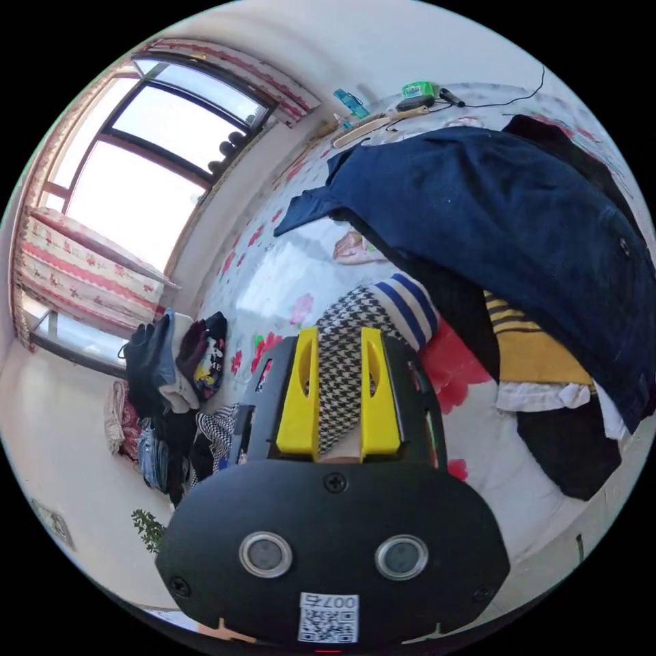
How far is the surface at <441, 477> to the surface at <376, 490>? Answer in cm.
=> 2.1 centimetres
What's the distance to the surface at <378, 479> from the camera position? Answer in cm.
=> 4.4 centimetres
i need the depth for the surface at <202, 412>
Answer in cm.
=> 71.7 centimetres
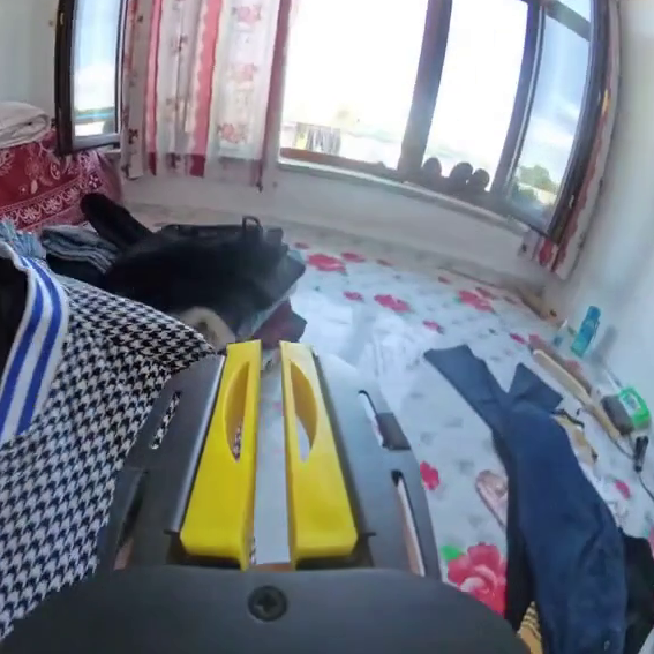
How far is the surface at <122, 282> to the surface at <175, 513>? Answer in cm.
=> 63.4 centimetres
What's the distance to the surface at <122, 282> from the camera position? Answer in cm.
=> 55.3 centimetres
i need the depth for the surface at <175, 513>
Answer in cm.
=> 5.5 centimetres
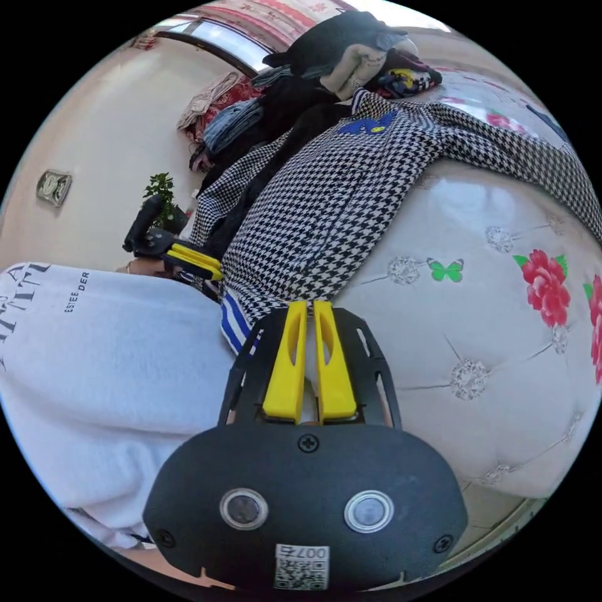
How far is the surface at <327, 451> to the surface at <340, 352>? Answer in cm.
=> 4.6 centimetres
What's the distance to the surface at <340, 352> from the camera position? Answer in cm.
=> 8.1 centimetres
i need the depth for the surface at <259, 415>
Answer in cm.
=> 5.9 centimetres
